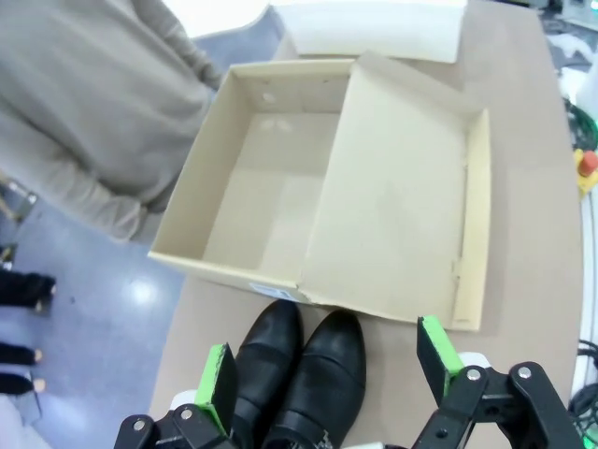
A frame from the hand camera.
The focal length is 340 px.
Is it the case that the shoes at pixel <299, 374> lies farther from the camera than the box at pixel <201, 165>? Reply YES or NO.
NO
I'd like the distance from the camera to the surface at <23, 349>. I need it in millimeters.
~1614 millimeters
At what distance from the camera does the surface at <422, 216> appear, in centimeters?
~40.8 centimeters
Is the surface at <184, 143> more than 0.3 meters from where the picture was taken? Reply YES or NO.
YES
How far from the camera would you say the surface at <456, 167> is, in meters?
~0.461 meters
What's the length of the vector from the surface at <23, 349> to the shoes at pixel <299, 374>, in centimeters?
~230.2 centimeters
